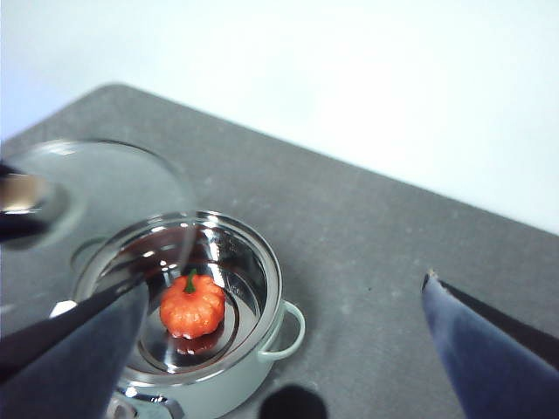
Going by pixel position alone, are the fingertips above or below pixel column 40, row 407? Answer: The fingertips appear above pixel column 40, row 407 in the frame.
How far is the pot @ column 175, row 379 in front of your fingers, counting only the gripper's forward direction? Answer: Roughly 7 inches.
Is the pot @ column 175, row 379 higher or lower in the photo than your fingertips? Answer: The pot @ column 175, row 379 is lower in the photo.
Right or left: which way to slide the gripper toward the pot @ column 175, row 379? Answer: The answer is left.
